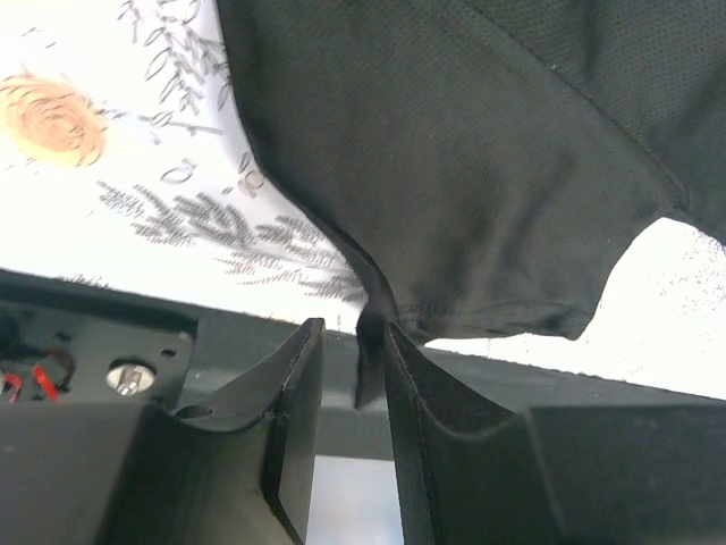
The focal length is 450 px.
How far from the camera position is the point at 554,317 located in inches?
7.93

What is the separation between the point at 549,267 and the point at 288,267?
10.5cm

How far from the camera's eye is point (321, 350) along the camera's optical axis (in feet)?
0.471

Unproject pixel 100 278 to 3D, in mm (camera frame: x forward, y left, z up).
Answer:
(161, 93, -1)

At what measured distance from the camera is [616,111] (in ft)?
0.446

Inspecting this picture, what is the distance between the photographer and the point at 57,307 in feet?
0.560

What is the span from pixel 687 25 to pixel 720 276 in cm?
13.3

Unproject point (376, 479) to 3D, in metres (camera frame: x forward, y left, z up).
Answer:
(0.330, -0.016, -0.151)

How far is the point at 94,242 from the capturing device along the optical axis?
15.0cm

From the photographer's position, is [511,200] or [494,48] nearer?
[494,48]

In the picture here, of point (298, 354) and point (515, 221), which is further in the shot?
point (515, 221)

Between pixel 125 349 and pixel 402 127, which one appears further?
pixel 125 349

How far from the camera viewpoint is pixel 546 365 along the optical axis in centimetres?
24.0

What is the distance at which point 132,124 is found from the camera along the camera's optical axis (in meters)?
0.123

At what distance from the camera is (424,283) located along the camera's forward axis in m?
0.179

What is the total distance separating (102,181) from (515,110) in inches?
4.98

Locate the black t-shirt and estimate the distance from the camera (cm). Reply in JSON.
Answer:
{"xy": [454, 148], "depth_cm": 13.9}

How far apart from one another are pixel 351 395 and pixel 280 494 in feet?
0.556
